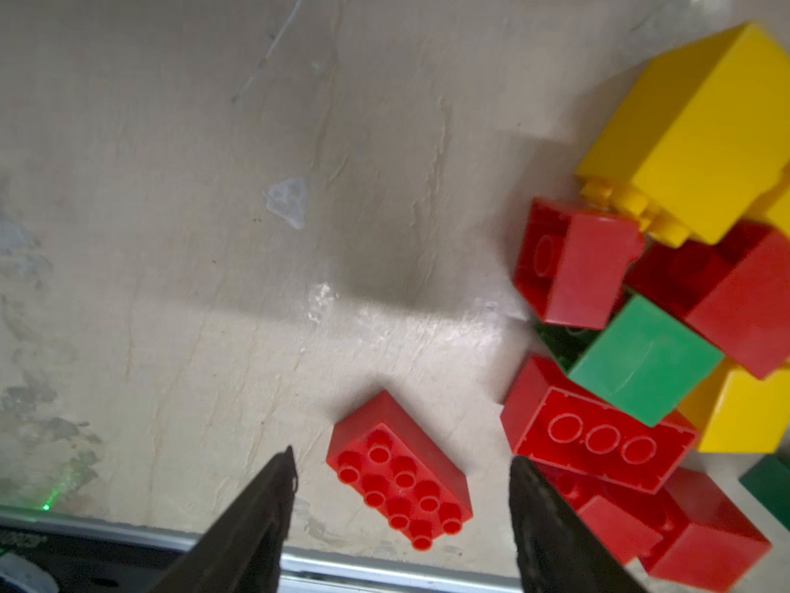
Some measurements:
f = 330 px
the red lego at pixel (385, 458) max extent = 7 cm
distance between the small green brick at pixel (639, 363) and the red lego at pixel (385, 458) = 10 cm
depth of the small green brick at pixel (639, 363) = 11 cm
